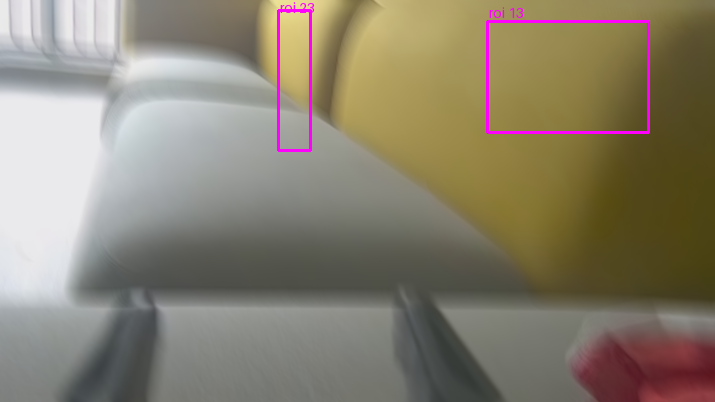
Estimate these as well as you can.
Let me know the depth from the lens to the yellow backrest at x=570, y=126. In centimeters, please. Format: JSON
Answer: {"estimate_cm": 79.1}
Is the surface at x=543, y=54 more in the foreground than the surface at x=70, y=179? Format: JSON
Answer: {"estimate": true}
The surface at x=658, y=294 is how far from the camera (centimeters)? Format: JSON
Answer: {"estimate_cm": 77.8}
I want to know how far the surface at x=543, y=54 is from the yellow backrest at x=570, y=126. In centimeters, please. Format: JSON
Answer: {"estimate_cm": 12.6}
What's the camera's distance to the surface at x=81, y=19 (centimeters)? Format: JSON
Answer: {"estimate_cm": 292.5}
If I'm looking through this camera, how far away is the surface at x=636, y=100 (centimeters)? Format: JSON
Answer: {"estimate_cm": 72.5}
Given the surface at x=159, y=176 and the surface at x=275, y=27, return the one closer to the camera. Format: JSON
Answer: {"estimate": "surface at x=159, y=176"}
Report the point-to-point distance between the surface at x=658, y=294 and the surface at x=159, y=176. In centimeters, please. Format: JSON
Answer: {"estimate_cm": 65.4}
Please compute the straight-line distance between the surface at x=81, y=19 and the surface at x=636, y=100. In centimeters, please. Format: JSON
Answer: {"estimate_cm": 291.1}
